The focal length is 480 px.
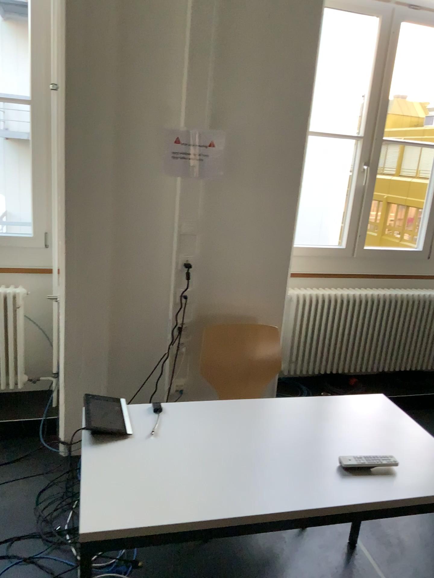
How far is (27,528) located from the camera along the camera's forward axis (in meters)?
2.05

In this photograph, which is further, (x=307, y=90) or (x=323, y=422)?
(x=307, y=90)

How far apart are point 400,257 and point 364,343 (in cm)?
68

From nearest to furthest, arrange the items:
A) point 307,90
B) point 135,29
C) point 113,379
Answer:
point 135,29 → point 307,90 → point 113,379

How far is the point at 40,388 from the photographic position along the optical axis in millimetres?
2922

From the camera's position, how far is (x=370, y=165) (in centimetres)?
318

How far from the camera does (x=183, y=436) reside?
155 cm

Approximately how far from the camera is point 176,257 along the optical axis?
2436 millimetres

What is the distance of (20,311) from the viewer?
2730mm

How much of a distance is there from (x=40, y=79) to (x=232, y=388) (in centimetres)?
189

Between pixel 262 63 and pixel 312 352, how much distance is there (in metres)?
1.89

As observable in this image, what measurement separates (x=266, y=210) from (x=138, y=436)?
55.9 inches

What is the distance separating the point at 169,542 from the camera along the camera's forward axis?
66.3 inches

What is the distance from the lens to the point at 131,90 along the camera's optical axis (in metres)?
2.19

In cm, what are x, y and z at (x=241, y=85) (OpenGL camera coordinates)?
(12, 95, -233)

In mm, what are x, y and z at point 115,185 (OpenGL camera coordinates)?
(-481, 465, -2291)

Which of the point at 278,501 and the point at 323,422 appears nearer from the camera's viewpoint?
the point at 278,501

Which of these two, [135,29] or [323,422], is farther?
[135,29]

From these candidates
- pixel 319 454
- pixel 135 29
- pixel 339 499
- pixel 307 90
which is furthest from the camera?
pixel 307 90

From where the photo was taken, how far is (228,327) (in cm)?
249

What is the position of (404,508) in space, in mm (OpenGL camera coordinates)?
(541, -648, -1381)

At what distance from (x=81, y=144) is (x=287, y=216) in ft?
3.57

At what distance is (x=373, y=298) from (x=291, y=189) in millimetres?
1219
